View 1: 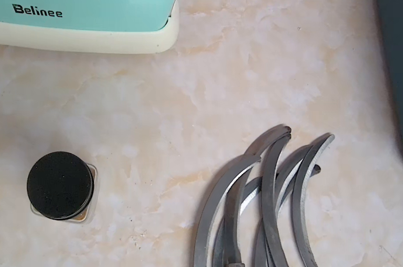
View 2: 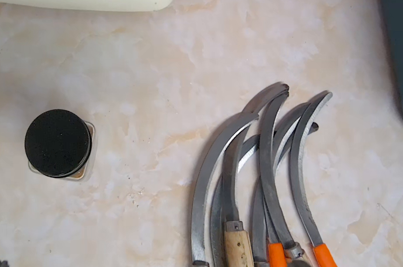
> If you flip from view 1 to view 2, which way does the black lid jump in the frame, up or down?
up
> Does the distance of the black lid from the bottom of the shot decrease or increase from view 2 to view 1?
decrease
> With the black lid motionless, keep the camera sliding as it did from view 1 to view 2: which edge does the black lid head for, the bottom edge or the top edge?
the top edge
